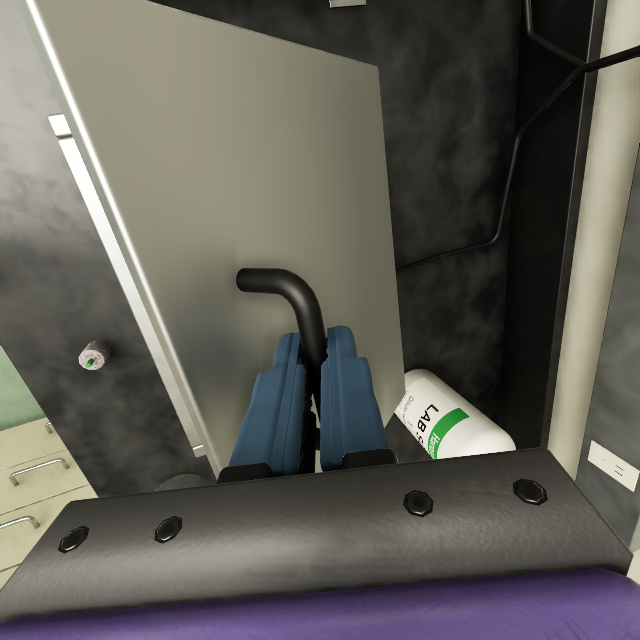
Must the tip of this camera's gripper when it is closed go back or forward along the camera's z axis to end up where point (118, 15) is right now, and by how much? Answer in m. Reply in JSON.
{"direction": "back", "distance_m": 0.060}

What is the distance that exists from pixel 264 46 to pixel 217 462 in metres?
0.171

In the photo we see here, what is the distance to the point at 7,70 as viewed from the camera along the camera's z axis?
0.940ft

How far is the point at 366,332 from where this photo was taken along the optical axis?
23.6 cm

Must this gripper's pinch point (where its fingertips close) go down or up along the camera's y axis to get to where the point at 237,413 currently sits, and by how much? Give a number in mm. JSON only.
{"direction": "down", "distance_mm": 23}

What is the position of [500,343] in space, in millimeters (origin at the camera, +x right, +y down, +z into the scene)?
(312, 41, 577)

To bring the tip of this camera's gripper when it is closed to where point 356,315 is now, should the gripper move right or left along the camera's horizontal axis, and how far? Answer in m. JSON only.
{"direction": "right", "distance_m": 0.024}

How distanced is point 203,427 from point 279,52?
0.159 m

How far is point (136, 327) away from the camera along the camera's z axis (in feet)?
1.279

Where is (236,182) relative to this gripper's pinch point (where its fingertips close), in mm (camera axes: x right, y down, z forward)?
(-32, -70, -22)

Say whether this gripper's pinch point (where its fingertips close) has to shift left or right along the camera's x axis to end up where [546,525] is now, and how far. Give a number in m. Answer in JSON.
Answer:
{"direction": "right", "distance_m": 0.033}

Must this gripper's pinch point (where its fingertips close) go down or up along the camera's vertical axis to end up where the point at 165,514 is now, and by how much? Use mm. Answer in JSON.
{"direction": "down", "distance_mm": 19}

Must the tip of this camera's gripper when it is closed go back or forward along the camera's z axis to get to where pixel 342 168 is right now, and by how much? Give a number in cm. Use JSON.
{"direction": "forward", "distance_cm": 3.8}

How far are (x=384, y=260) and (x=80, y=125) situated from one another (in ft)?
0.643

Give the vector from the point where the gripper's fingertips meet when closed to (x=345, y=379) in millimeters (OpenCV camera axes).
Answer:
(8, 2, -46)

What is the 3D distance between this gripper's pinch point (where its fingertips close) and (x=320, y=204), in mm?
82

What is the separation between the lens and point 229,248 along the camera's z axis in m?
0.131

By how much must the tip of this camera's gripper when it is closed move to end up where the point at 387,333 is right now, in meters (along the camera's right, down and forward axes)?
(0.054, -0.006, 0.114)

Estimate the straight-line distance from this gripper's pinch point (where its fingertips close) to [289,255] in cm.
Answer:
5.0

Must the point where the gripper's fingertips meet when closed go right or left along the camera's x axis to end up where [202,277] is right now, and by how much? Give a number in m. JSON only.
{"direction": "left", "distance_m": 0.043}
